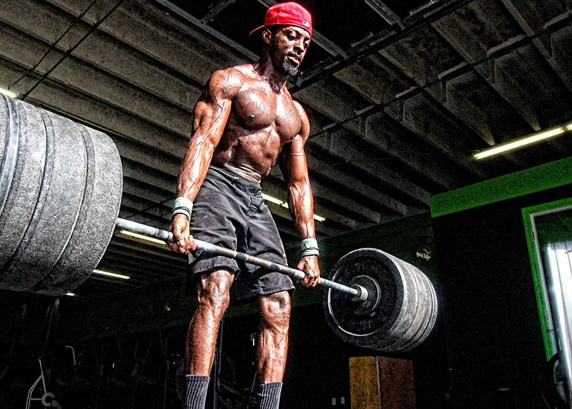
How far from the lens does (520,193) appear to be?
19.1 feet

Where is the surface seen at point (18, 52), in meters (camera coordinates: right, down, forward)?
(-2.21, -1.26, 3.93)

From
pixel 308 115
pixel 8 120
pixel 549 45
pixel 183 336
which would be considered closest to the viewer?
pixel 8 120

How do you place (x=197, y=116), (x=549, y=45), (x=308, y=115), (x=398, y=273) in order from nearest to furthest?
(x=197, y=116), (x=398, y=273), (x=549, y=45), (x=308, y=115)

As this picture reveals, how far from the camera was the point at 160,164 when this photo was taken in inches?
228

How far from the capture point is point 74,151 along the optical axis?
1268 mm

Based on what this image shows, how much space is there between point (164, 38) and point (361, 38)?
161 cm

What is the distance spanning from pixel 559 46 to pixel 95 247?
443cm

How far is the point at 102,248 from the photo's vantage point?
1.29m

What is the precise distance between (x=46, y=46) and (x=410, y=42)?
3.06 meters

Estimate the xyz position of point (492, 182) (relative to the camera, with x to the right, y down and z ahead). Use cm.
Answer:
(257, -28, 616)

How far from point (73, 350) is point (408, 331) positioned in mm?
8946

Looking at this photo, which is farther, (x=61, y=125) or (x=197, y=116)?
(x=197, y=116)

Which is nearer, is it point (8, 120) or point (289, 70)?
point (8, 120)

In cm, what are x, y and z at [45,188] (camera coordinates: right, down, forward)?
(-59, -4, 118)

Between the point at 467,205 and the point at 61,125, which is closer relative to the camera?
the point at 61,125

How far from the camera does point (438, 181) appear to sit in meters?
6.31

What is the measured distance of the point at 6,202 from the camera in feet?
3.65

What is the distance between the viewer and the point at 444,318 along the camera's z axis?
5.94m

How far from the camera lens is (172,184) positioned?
20.9 feet

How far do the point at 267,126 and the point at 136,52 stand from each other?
105 inches

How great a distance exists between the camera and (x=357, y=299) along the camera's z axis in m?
2.44

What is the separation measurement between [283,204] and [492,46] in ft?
11.8
